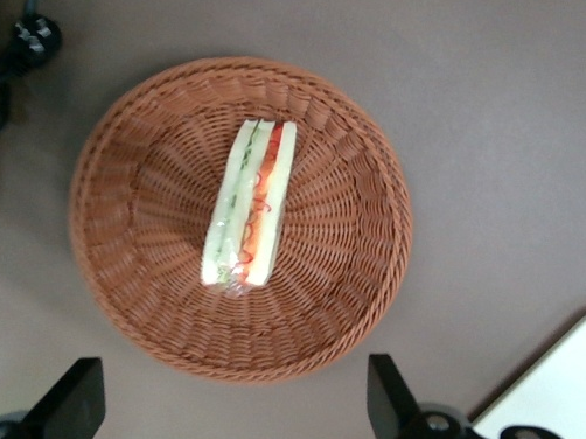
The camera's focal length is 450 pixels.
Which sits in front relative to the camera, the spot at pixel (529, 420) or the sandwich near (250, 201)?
sandwich near (250, 201)
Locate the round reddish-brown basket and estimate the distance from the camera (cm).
(139, 313), 43.0 cm
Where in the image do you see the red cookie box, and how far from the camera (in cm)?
not in the image
